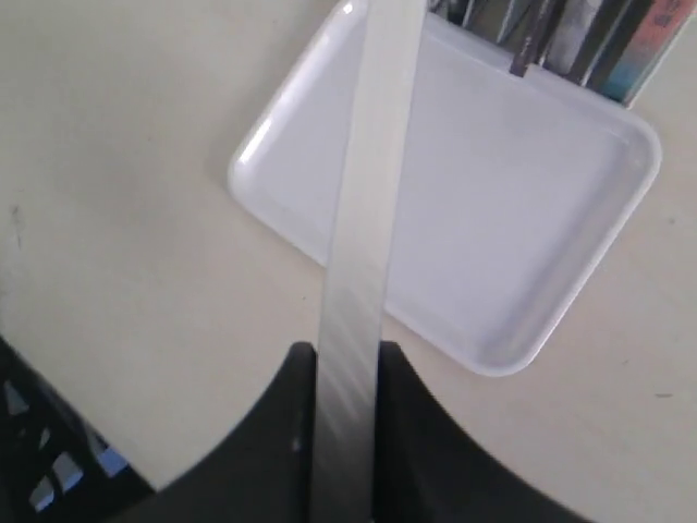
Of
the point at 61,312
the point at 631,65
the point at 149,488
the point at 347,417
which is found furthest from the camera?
the point at 61,312

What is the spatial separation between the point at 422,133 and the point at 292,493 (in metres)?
0.355

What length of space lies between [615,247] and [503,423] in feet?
0.446

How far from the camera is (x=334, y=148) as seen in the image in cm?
41.2

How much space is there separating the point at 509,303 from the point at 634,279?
0.260ft

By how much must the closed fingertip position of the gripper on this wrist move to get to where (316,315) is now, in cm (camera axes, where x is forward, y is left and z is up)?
(27.2, 2.2, -2.4)

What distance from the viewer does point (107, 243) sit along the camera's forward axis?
44.7 cm

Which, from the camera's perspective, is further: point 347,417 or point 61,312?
point 61,312

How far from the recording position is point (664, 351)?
337mm

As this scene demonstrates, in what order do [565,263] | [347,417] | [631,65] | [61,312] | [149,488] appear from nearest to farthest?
[347,417]
[631,65]
[565,263]
[149,488]
[61,312]

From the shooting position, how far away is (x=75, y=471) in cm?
42.1

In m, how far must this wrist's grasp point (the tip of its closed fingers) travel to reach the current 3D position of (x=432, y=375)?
0.259

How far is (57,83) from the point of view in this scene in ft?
1.621

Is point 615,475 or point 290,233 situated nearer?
point 615,475

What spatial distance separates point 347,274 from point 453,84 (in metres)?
0.337

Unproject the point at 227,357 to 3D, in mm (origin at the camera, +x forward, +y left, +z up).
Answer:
(402, 89, -89)

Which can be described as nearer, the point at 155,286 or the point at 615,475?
the point at 615,475

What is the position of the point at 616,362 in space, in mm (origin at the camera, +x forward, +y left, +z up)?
(342, -170, -78)

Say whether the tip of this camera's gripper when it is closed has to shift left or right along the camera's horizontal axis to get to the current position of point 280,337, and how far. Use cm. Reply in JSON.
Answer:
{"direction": "left", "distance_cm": 4.8}

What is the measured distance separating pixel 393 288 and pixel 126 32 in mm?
337

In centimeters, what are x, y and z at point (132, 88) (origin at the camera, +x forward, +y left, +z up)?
(47.3, 18.7, 13.1)

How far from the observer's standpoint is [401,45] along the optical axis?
0.098 metres

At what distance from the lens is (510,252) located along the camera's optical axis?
0.367 m

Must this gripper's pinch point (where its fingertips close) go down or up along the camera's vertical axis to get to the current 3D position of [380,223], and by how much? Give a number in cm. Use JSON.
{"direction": "up", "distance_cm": 3.4}

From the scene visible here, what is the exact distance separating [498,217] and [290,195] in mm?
155

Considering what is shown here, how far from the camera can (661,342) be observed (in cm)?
33.8

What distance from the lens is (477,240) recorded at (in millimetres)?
373
